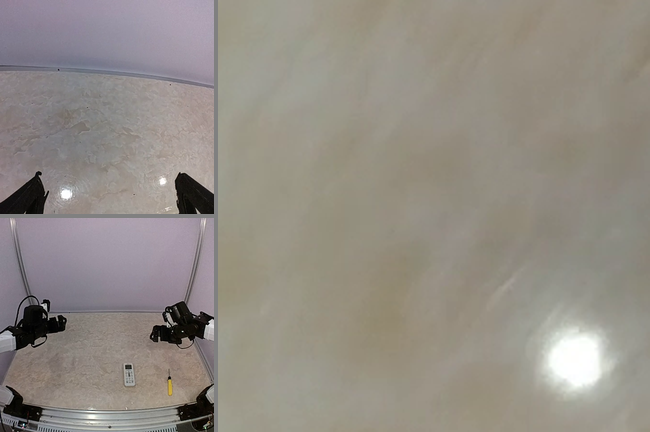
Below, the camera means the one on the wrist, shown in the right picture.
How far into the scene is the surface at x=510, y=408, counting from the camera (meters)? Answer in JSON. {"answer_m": 0.267}
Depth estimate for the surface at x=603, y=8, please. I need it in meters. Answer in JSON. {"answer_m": 0.290}
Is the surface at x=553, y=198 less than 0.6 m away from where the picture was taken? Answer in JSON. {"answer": true}
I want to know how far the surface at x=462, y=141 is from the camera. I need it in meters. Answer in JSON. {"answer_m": 0.295}
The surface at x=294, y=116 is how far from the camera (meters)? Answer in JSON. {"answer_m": 0.320}
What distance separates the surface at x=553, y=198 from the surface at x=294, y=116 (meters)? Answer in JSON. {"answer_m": 0.094}
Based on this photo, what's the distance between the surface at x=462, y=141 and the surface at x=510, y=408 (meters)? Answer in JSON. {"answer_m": 0.081}
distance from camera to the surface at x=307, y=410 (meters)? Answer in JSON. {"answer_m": 0.290}
